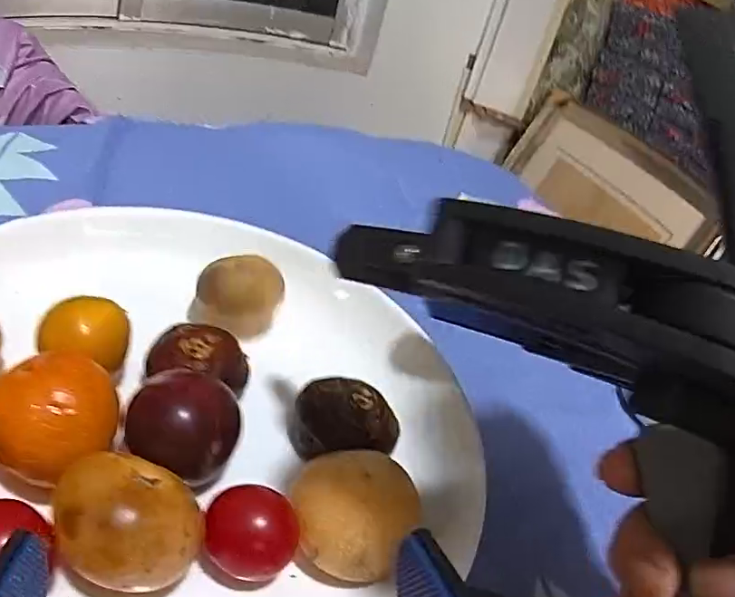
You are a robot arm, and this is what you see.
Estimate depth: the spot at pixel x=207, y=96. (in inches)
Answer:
Approximately 48.1 inches
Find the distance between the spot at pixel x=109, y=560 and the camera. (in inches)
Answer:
Approximately 4.7 inches
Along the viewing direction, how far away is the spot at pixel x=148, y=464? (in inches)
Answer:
Approximately 5.6 inches
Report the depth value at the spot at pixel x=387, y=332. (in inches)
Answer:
Approximately 10.3 inches
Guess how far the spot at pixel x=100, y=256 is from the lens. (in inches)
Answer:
Approximately 10.0 inches
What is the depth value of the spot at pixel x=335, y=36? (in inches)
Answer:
Approximately 53.9 inches
